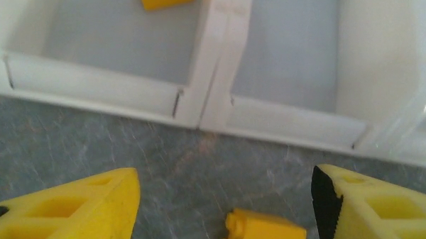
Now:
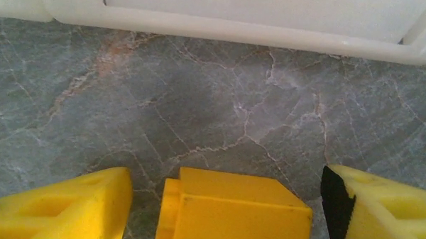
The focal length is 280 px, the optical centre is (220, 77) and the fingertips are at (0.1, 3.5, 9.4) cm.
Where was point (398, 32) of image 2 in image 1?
[350, 142]
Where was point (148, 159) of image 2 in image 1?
[221, 199]
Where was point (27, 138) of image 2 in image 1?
[161, 183]
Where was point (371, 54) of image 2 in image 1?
[338, 151]
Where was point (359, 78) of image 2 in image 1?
[334, 160]
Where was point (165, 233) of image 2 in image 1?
out of view
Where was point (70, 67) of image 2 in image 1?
[185, 146]
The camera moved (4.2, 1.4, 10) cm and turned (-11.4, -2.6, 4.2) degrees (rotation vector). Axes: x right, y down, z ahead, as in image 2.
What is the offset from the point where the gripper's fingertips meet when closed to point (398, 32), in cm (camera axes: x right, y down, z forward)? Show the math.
Same point in image 1: (350, 142)
Lens distortion: small
Without the rotation = (350, 142) rotated by (11.4, 2.6, -4.2) degrees = (365, 76)
Shift in y = 76 - 32 = 44 px
Pixels from centre = 76 - 77 = -1 px
Depth = (focal length * move down - pixels from centre * move ahead) / shift = (280 * 1.4 - (-1) * 10) / 44 = (392 - (-10)) / 44 = 402 / 44 = 9.1 cm
Right of the camera = (x - centre x) * depth / focal length = (398 - 220) * 9.1 / 280 = 5.8 cm
Down from the camera = (y - centre y) * depth / focal length = (32 - 77) * 9.1 / 280 = -1.5 cm
Offset = (right, down, depth) - fingertips = (5.8, -1.5, 9.1) - (0.1, 3.5, 9.4) = (5.7, -5.0, -0.3) cm
Between the fingers? no
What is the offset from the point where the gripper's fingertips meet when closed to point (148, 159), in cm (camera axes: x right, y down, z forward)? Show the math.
Same point in image 1: (221, 199)
Lens distortion: small
Without the rotation = (221, 199) rotated by (11.4, 2.6, -4.2) degrees = (240, 137)
Shift in x = 240 - 148 = 92 px
Pixels from centre = 240 - 220 = 20 px
Depth = (focal length * move right - pixels from centre * move ahead) / shift = (280 * 4.2 - 20 * 10) / 92 = (1176 - 200) / 92 = 976 / 92 = 10.6 cm
Right of the camera = (x - centre x) * depth / focal length = (148 - 220) * 10.6 / 280 = -2.7 cm
Down from the camera = (y - centre y) * depth / focal length = (159 - 77) * 10.6 / 280 = 3.1 cm
Offset = (right, down, depth) - fingertips = (-2.7, 3.1, 10.6) - (0.1, 3.5, 9.4) = (-2.8, -0.4, 1.2) cm
Between the fingers? maybe
